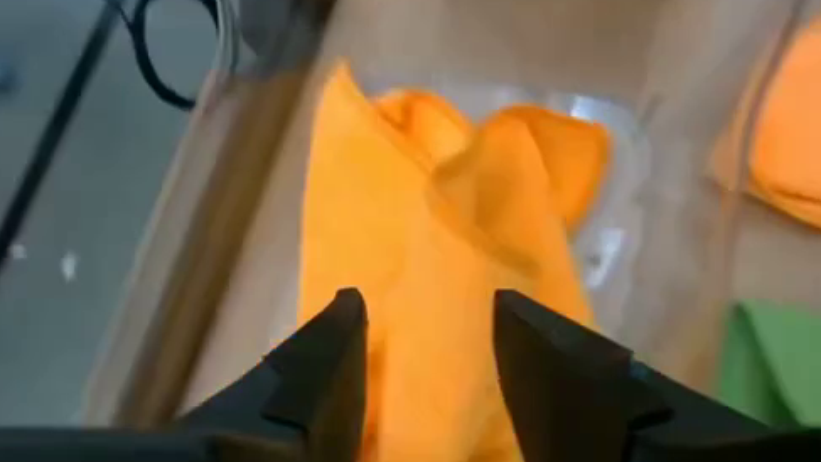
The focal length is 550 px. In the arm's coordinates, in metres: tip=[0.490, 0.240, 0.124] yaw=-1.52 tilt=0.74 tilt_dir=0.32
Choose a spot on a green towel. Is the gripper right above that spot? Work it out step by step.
Green towel: at (818, 370)
Spot straight below the gripper: (478, 376)
Error right in the image ~ 0.101 m
Error up in the image ~ -0.004 m
Image right, in the arm's axes = (cos(yaw), sin(yaw)) = (cos(-1.52), sin(-1.52)) = (0.051, -0.999)
Image up, in the arm's axes = (-sin(yaw), cos(yaw)) = (0.999, 0.051)
Move = error right * image right + error up * image up = 0.101 * (0.051, -0.999) + (-0.004) * (0.999, 0.051) = (0.001, -0.101) m
Target = tip + move = (0.490, 0.240) + (0.001, -0.101) = (0.491, 0.139) m
Distance to move = sqrt(0.001**2 + (-0.101)**2) = 0.101 m
Lined up (within 0.02 m)? 0.101 >= 0.02, so no
